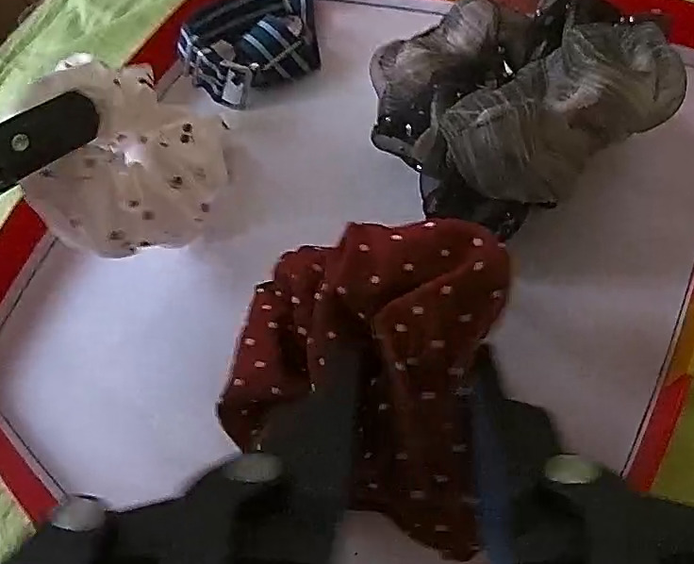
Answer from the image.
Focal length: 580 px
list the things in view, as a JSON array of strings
["dark red fabric item with light dots", "white scrunchie with dark spots", "blue striped band with a buckle", "grey and black sheer ruffled item", "black gripper jaws", "white surface with red border", "green cloth"]
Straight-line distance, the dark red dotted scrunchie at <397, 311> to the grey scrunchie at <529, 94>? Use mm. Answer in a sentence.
The Euclidean distance from the dark red dotted scrunchie at <397, 311> to the grey scrunchie at <529, 94> measures 65 millimeters.
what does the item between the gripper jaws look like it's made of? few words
soft fabric
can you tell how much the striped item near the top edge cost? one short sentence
No, the photo doesn't show its price.
